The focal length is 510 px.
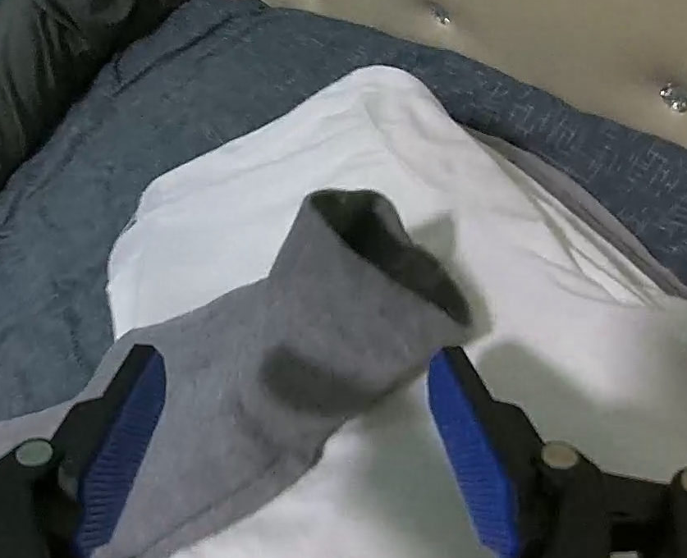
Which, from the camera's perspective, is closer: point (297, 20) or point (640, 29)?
point (640, 29)

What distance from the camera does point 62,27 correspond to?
64.3cm

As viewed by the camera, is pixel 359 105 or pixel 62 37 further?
pixel 62 37

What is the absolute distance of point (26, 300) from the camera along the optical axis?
21.03 inches

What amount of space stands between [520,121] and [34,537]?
1.051ft

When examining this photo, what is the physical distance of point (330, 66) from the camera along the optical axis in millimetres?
430

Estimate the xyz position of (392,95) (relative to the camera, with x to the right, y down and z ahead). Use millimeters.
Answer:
(23, -83, 218)

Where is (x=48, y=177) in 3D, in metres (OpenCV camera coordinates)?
(-0.448, -0.146, 0.660)

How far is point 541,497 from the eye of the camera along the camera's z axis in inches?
2.91

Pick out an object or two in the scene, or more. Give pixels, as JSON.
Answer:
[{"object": "folded white garment", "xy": [380, 483]}]

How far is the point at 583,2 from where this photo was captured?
212mm

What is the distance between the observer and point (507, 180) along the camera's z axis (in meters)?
0.17

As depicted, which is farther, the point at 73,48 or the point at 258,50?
the point at 73,48

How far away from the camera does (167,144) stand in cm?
52.3

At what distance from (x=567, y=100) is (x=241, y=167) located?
8.31 inches

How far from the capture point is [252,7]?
1.825ft

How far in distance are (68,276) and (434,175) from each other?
474 mm

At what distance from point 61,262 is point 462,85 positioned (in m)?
0.48
